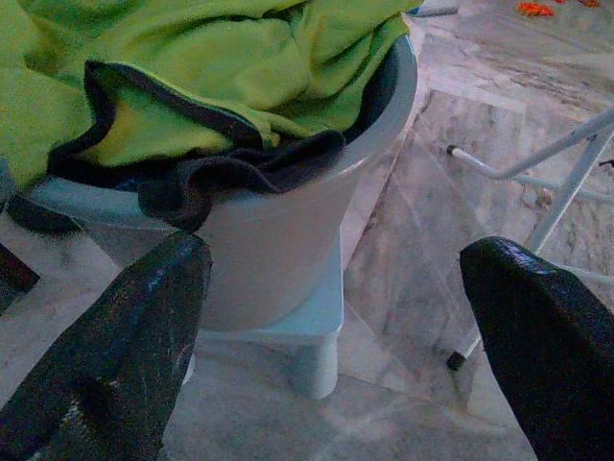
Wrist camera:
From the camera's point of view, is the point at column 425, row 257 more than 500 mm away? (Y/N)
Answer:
Y
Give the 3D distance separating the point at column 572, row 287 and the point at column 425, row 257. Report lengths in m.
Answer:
roughly 0.830 m
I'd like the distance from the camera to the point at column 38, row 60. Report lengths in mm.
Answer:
roughly 213 mm
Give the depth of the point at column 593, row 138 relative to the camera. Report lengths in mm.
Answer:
roughly 606 mm
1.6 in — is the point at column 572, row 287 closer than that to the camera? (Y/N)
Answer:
N
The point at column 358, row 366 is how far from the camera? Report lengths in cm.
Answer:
roughly 73.1 cm
